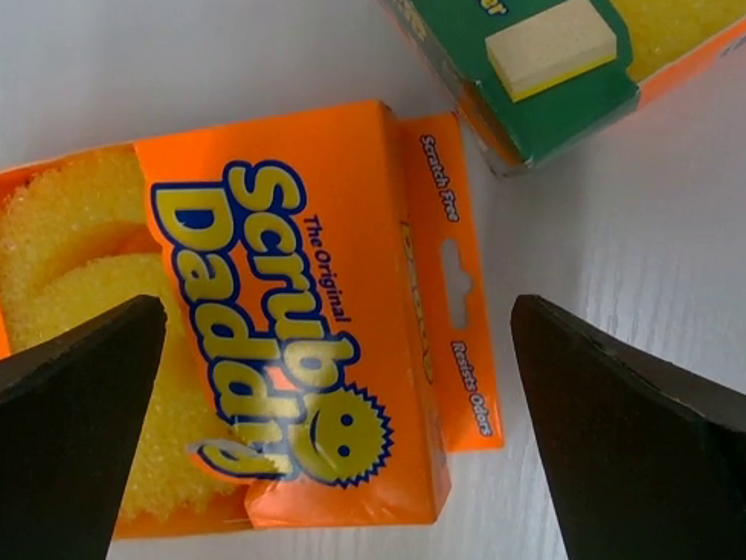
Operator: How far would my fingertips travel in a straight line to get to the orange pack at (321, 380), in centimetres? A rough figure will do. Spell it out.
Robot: two centimetres
